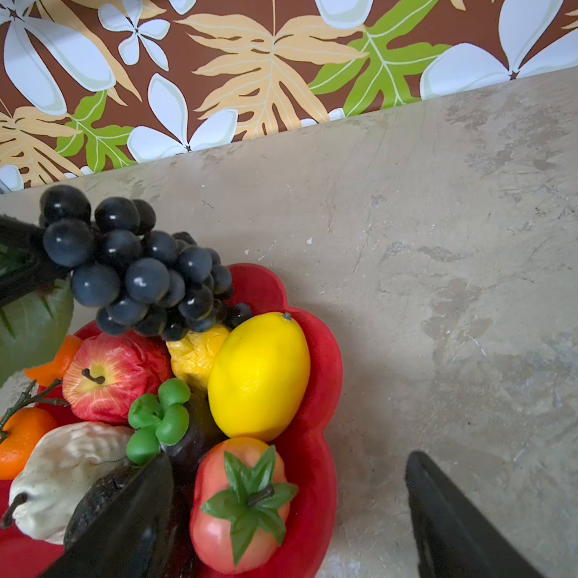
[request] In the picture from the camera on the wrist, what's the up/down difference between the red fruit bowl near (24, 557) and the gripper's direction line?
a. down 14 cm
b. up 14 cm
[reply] a. down 14 cm
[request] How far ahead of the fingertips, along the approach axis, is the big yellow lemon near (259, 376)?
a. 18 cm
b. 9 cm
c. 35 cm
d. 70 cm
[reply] b. 9 cm
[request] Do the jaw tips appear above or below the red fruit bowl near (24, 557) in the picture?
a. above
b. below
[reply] a. above
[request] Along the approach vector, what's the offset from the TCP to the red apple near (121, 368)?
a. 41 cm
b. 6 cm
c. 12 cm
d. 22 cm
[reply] c. 12 cm
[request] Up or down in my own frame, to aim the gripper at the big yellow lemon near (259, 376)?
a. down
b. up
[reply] a. down
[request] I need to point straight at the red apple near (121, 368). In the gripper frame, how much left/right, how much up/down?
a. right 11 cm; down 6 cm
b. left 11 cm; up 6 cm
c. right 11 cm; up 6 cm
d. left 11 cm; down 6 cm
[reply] d. left 11 cm; down 6 cm
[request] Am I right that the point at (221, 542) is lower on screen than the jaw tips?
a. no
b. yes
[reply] b. yes
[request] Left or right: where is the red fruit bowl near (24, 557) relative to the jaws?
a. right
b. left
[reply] b. left
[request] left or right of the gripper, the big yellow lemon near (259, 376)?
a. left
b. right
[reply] a. left
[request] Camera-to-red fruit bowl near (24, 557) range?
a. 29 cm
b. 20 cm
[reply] b. 20 cm
